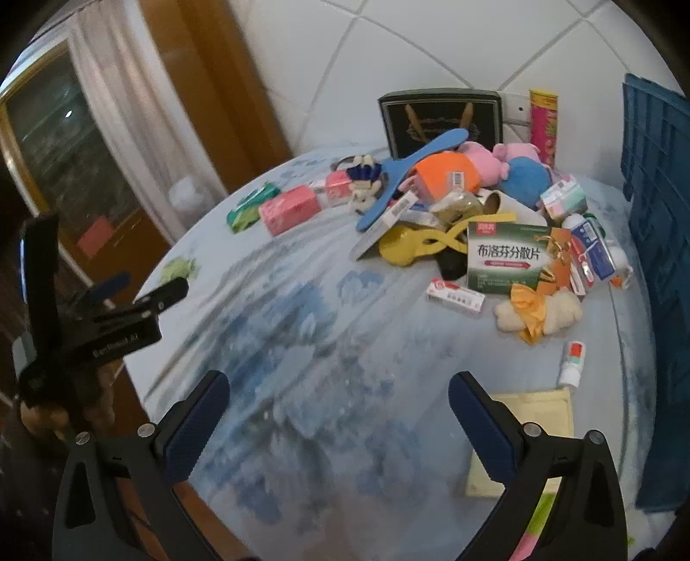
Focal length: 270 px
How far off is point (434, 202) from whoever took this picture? Its depth is about 38.3 cm.
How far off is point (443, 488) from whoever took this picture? Its depth is about 17.8 cm.
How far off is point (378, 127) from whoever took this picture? Its depth is about 70.4 cm.
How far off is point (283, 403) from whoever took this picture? Its depth is about 28.3 cm.
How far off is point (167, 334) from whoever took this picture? Its depth is about 42.6 cm.
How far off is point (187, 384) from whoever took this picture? Its depth is about 33.6 cm.
